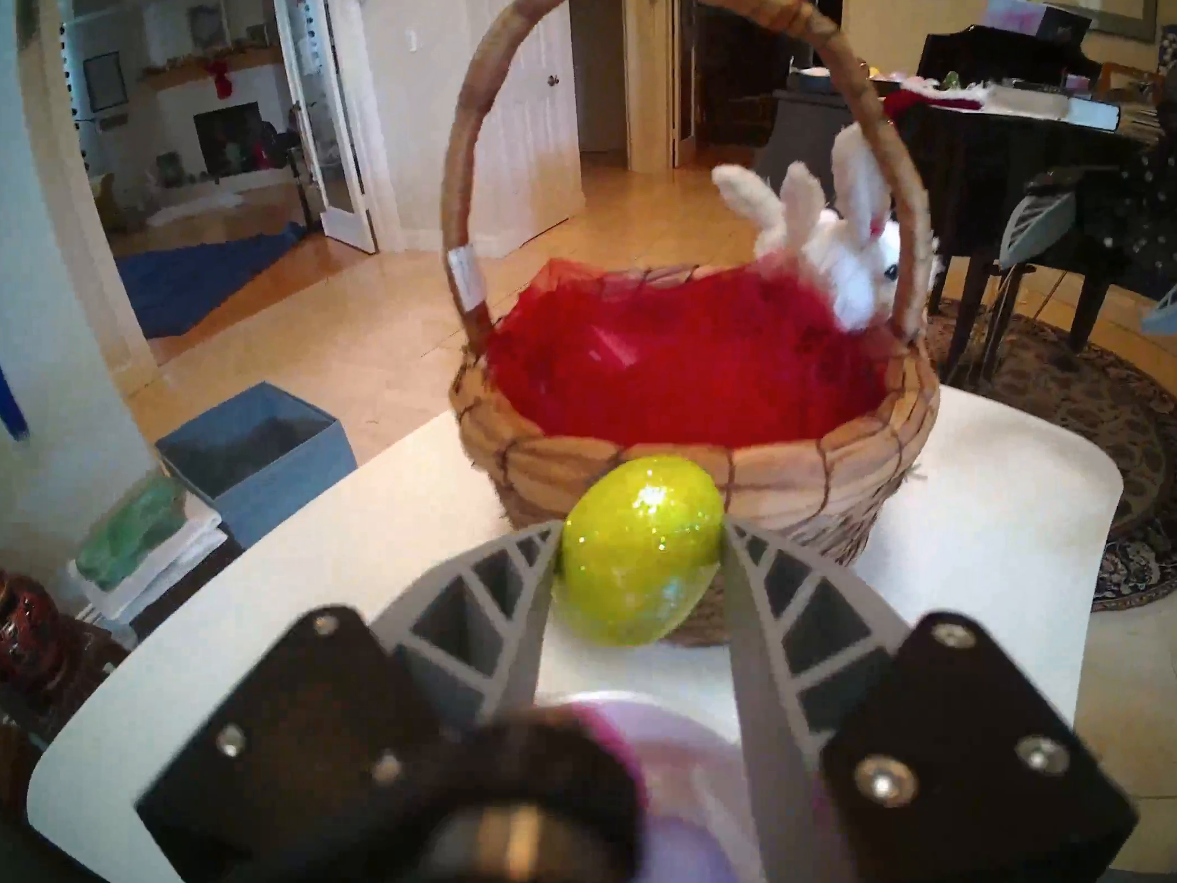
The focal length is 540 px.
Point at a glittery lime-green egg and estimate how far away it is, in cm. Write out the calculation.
Location: (641, 546)
Endpoints: (625, 644), (655, 456)
Size in the image = sqrt((655 - 625)^2 + (644 - 456)^2) = 190 px
Real size ≈ 4.2 cm
Distance = focal length * real size / size in the image = 540 * 4.2 / 190 = 11.9 cm
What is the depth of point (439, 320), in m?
2.394
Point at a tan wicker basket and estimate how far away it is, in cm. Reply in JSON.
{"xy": [818, 493], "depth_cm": 19.1}
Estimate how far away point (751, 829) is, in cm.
16.9
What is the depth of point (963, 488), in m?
0.349
